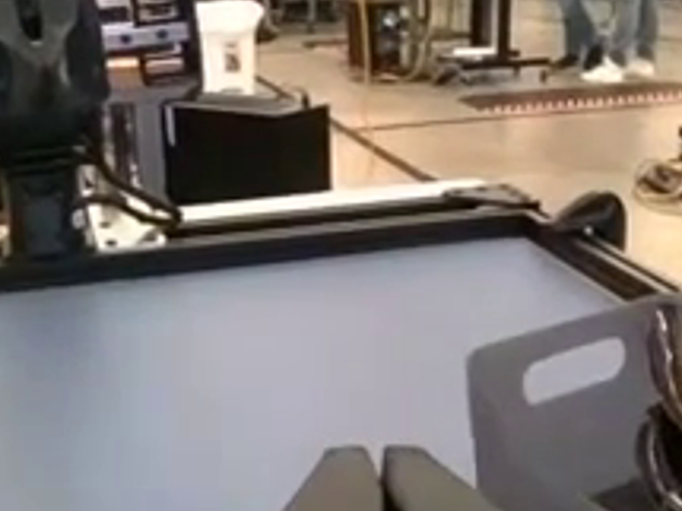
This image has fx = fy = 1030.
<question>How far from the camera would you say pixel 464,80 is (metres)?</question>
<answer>About 5.283 m.</answer>
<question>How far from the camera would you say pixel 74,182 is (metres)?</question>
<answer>About 0.722 m.</answer>
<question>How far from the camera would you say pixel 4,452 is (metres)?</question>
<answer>About 0.493 m.</answer>
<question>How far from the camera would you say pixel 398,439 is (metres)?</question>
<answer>About 0.498 m.</answer>
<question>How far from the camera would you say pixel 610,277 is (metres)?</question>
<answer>About 0.694 m.</answer>
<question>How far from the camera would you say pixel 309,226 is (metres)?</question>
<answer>About 0.802 m.</answer>
